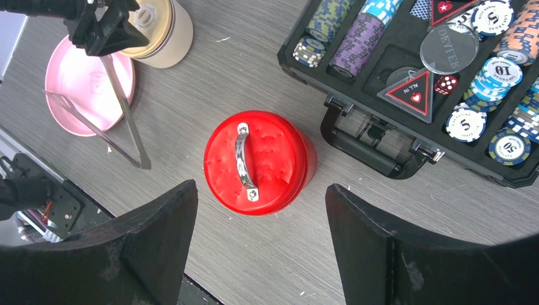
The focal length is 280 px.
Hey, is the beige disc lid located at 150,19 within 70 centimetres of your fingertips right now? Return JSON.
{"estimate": true}
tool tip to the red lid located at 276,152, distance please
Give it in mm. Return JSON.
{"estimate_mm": 116}
